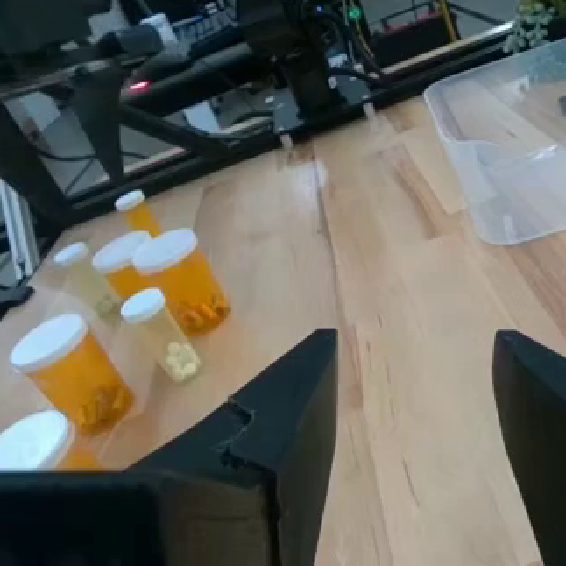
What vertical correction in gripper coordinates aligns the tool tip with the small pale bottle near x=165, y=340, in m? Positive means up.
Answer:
-0.120
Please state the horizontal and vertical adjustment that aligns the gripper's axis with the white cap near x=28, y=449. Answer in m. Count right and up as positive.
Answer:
-0.162, -0.114
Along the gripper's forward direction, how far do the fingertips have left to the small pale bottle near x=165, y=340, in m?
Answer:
0.217
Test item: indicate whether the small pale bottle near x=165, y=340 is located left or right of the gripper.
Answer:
left
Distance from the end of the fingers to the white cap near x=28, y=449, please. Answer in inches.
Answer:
8.9
